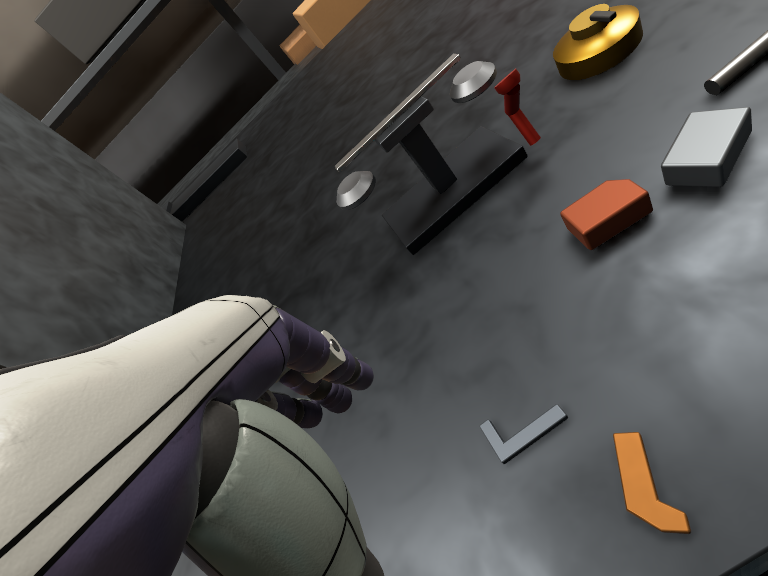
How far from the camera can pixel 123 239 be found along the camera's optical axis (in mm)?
962

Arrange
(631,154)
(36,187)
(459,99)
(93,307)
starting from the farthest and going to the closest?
(36,187) > (93,307) > (459,99) > (631,154)

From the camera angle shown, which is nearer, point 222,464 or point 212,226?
point 222,464

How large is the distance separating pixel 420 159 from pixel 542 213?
0.154m

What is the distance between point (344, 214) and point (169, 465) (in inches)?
25.27

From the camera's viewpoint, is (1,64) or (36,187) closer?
(36,187)

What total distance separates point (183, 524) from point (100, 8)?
2.449 m

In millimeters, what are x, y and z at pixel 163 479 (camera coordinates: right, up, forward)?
(-32, -27, 58)

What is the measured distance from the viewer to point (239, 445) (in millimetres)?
75

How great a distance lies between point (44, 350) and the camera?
2.002 feet

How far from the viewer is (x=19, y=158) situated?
0.864 m

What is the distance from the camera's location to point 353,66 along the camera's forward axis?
1.136m

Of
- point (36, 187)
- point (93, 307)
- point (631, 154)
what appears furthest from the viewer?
point (36, 187)

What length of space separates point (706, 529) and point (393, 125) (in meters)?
0.425

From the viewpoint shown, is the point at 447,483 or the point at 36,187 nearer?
the point at 447,483

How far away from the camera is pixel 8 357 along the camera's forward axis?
0.561 meters

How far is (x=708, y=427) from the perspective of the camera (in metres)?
0.247

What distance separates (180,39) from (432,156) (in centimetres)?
297.8

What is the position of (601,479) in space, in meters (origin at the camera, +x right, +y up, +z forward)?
(0.142, -0.125, 0.265)

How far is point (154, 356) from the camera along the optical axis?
2.93 inches

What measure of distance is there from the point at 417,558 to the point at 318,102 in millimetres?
1131

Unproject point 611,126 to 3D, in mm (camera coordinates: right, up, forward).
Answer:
(240, 171, 430)

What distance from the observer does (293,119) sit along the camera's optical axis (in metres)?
1.209
